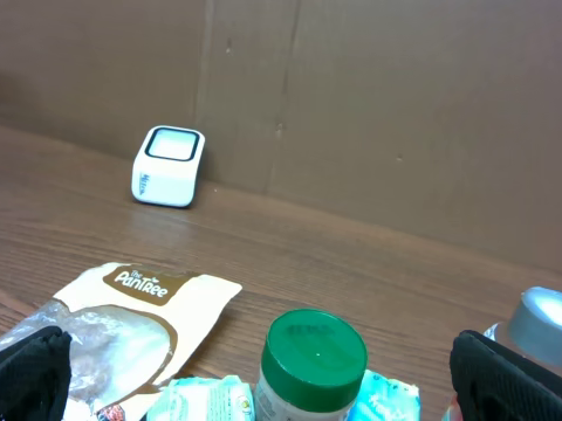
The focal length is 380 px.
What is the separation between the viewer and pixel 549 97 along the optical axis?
1.629ft

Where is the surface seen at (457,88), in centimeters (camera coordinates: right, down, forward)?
(24.0, -16.7, 52.1)

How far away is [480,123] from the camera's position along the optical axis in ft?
1.737

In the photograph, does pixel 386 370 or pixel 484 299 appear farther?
pixel 484 299

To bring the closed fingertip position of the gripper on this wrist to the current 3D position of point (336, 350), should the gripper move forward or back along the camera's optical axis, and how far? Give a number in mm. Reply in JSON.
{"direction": "forward", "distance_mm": 145}

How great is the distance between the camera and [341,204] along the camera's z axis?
62.7 cm

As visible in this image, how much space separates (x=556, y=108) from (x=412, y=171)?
0.193m

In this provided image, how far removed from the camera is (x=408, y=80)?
53.3cm

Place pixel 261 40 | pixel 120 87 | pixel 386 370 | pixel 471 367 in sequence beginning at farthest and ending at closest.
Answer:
pixel 120 87 > pixel 261 40 > pixel 386 370 > pixel 471 367

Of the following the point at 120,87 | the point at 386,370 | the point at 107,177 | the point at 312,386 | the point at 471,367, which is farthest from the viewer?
the point at 120,87

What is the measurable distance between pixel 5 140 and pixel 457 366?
0.818 meters

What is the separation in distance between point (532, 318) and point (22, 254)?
0.449 metres

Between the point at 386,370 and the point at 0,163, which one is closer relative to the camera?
the point at 386,370

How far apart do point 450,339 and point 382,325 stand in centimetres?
7.0

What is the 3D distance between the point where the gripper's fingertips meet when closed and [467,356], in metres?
0.047

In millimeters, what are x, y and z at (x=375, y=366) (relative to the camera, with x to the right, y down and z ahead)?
(84, 140, 342)

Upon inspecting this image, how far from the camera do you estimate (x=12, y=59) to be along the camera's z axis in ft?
2.297

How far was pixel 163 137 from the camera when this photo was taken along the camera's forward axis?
584mm

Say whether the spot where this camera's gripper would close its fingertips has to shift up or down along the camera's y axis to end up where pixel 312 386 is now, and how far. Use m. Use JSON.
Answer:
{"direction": "down", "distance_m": 0.065}

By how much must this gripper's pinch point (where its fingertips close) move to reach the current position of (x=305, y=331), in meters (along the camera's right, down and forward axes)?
(0.019, 0.045, 0.155)

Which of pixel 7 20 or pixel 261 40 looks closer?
pixel 261 40

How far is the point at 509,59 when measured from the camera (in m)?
0.492

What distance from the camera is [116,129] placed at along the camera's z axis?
692 millimetres

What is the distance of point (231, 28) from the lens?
1.870ft

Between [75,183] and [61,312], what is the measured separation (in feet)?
1.138

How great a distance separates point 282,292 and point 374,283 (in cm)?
12.1

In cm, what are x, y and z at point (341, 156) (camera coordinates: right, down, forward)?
(9.4, -8.5, 59.8)
